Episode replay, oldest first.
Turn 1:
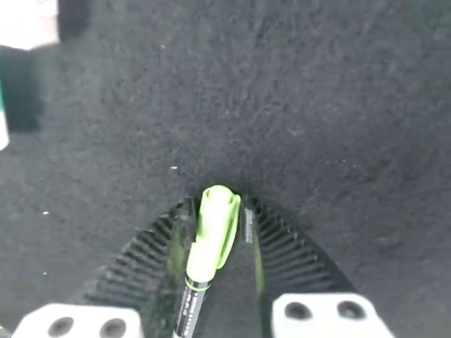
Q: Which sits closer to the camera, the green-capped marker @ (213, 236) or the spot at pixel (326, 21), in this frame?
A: The spot at pixel (326, 21).
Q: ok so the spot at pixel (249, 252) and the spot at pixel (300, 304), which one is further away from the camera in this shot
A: The spot at pixel (249, 252).
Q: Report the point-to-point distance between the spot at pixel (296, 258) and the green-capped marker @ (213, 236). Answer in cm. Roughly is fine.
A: 4 centimeters.
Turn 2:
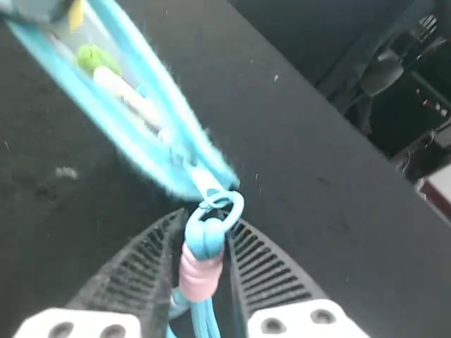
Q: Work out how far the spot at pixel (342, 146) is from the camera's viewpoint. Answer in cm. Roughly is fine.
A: 42 centimeters.
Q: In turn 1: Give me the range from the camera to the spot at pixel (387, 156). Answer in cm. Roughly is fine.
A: 11 centimeters.
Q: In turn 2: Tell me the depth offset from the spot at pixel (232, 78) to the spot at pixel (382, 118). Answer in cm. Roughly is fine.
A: 123 centimeters.
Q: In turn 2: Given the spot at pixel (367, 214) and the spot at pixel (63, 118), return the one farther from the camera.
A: The spot at pixel (367, 214).
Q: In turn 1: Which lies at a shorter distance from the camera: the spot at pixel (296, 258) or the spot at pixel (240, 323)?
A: The spot at pixel (296, 258).
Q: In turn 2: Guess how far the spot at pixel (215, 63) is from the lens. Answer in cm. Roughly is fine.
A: 42 centimeters.
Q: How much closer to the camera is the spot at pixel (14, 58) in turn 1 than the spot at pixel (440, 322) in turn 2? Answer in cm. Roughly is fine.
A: 22 centimeters.
